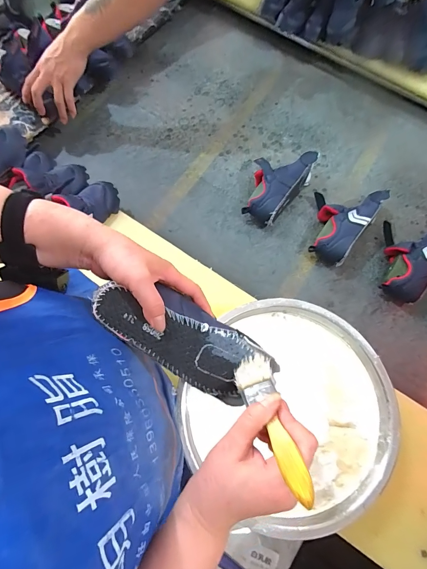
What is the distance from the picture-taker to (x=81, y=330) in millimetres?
276

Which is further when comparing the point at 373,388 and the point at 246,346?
the point at 373,388

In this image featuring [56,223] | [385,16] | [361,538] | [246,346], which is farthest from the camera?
[385,16]

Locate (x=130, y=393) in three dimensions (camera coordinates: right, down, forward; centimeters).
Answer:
(-8.1, 10.6, 28.8)

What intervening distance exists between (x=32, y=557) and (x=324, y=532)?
0.428 metres

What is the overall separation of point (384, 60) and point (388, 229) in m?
0.498

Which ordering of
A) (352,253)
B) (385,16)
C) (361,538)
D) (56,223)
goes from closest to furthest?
(56,223) < (361,538) < (352,253) < (385,16)

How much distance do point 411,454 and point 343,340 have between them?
0.853 ft

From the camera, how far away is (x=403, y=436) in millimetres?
570

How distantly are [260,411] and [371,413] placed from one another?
325mm

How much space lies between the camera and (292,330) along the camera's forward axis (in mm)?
519

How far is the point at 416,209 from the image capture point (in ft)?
2.543

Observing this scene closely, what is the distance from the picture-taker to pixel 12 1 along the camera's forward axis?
75.5 centimetres

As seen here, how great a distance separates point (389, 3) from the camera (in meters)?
0.776

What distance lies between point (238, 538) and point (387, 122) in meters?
1.200

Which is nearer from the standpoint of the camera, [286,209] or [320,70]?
[286,209]

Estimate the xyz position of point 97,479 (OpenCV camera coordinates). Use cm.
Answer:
(-7.7, 13.0, 19.5)

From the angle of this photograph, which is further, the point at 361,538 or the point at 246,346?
the point at 361,538

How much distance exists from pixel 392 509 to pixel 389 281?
42.5 cm

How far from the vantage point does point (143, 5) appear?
59.1cm

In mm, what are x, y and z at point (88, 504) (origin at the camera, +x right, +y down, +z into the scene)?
(-77, 135, 178)

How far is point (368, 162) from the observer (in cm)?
79.7

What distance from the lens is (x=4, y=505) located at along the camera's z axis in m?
0.139
